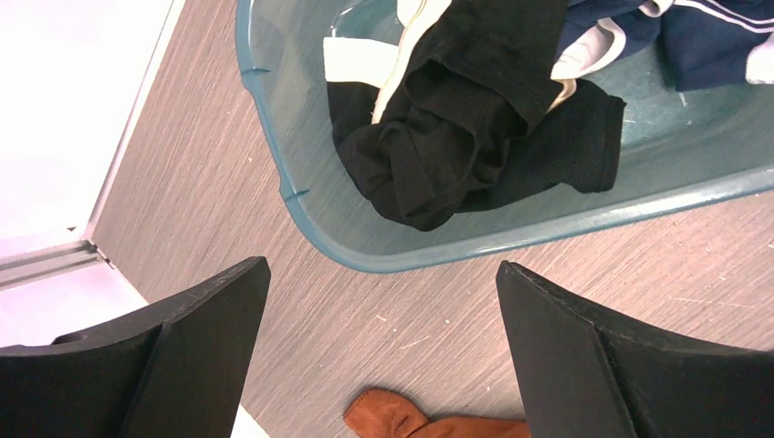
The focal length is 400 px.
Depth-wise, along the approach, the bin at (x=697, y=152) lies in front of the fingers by 11.9 centimeters.
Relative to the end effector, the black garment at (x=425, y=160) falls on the right.
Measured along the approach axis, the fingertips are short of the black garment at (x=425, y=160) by 9.7 centimeters.
